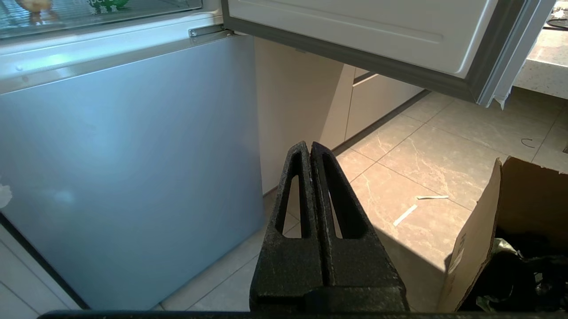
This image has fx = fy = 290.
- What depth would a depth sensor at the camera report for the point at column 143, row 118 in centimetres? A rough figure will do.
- ~60 centimetres
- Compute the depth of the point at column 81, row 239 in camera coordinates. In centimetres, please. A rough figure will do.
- ~63 centimetres
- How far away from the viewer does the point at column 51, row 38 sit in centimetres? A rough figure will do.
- ~50 centimetres
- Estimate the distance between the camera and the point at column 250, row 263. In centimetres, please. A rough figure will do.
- ~102 centimetres
